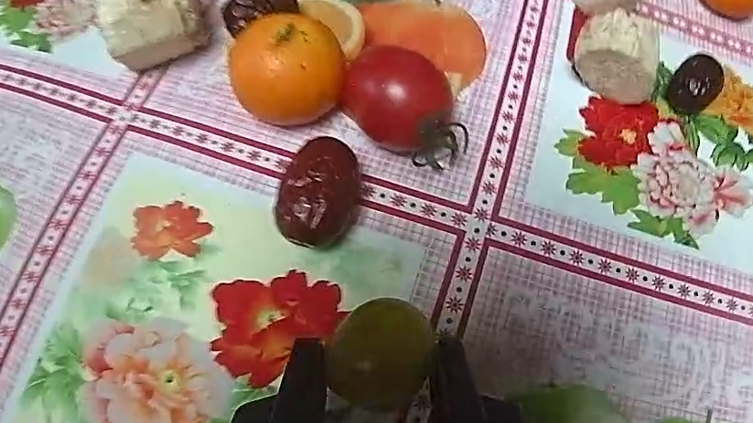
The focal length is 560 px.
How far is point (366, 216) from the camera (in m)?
0.163
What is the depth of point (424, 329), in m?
0.117
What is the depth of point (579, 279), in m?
0.156
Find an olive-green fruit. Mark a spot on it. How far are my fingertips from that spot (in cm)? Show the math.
Where the fingertips would meet: at (376, 366), depth ≈ 12.9 cm
Olive-green fruit: at (381, 353), depth ≈ 11.2 cm
Ahead = object depth − fingertip depth = 11.2 − 12.9 = -1.7 cm
Right of the fingertips ≈ 0.1 cm
Down from the fingertips ≈ -0.8 cm
Straight-line distance = √(ahead² + right² + down²) = √((-1.7)² + 0.1² + (-0.8)²) = 1.9 cm
